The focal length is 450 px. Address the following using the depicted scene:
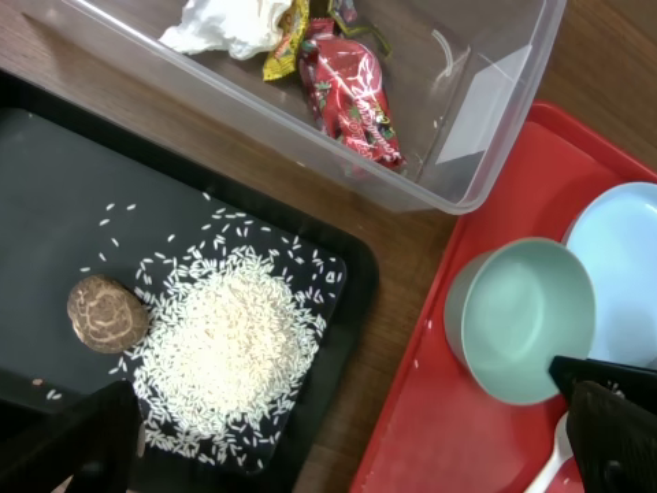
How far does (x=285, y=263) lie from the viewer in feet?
1.041

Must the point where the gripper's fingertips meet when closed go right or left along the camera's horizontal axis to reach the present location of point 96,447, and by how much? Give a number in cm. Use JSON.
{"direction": "left", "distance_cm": 4.8}

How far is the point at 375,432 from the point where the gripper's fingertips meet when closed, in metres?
0.256

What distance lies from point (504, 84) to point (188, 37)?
20.8 centimetres

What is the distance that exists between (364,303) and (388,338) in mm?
35

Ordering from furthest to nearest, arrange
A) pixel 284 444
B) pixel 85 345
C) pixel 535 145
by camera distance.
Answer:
pixel 535 145 > pixel 284 444 > pixel 85 345

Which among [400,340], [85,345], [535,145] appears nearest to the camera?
[85,345]

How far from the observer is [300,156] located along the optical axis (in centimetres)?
31.0

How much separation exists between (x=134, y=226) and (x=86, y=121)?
6.9 cm

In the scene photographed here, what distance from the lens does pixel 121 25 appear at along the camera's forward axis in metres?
0.213

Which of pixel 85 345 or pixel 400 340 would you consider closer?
pixel 85 345

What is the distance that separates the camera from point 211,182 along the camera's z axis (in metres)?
0.298

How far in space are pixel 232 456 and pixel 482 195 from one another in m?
0.236

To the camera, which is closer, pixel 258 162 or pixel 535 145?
pixel 258 162

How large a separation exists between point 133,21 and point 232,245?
163 millimetres

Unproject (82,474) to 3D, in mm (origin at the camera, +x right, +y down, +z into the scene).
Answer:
(-45, 42, 84)

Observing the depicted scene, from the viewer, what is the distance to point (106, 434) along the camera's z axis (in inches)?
3.38

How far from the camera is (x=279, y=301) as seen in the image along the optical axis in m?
0.315

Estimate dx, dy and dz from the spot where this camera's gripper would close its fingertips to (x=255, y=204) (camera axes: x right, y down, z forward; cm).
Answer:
(-5.4, -6.2, 21.0)

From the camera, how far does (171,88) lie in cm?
29.5

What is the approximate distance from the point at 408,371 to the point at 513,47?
9.66 inches

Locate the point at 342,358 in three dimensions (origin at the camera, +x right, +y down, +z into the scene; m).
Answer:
(0.011, 0.080, 0.319)

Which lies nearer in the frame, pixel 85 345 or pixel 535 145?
pixel 85 345

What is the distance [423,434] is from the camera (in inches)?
13.26

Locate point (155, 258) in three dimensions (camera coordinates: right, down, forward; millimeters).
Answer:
(-113, 8, 298)

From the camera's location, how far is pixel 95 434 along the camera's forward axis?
8.2 centimetres

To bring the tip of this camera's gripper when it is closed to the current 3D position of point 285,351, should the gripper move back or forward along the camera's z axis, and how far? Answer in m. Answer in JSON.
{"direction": "forward", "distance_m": 0.219}
